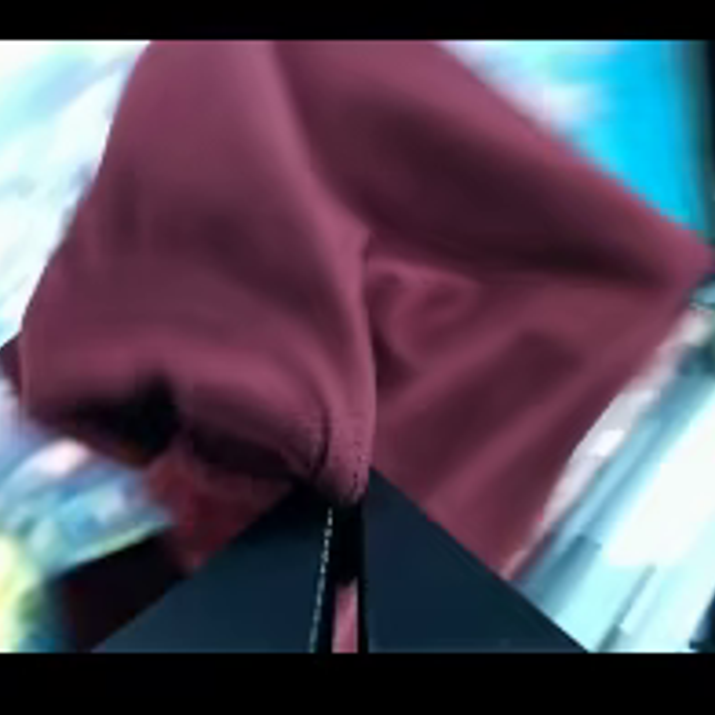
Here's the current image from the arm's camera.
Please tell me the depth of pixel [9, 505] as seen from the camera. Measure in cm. 33.2 cm from the camera.
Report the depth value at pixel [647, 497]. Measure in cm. Roughly 67.4 cm.
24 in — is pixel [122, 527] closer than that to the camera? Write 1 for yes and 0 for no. 1
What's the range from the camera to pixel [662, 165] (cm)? Around 64.4 cm.
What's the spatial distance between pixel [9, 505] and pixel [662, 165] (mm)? Around 512 mm, point to point.
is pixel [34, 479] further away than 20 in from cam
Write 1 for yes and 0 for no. 0
